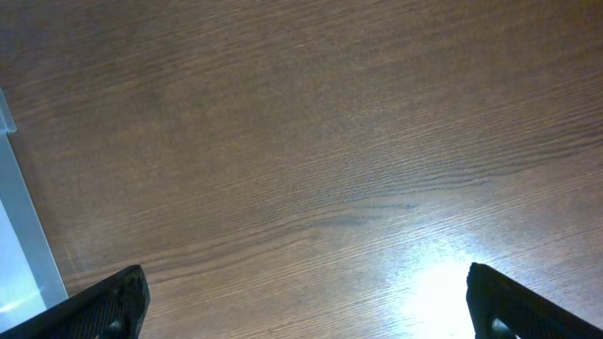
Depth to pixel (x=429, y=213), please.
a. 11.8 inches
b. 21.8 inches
a
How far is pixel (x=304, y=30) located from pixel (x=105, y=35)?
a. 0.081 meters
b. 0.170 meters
b
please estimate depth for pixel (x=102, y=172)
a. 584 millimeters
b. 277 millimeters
b
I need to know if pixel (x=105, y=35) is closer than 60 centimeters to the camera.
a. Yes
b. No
a
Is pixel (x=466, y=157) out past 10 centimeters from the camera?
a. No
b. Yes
b
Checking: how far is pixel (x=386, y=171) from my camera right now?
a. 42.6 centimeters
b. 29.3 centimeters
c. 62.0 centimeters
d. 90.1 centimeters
b
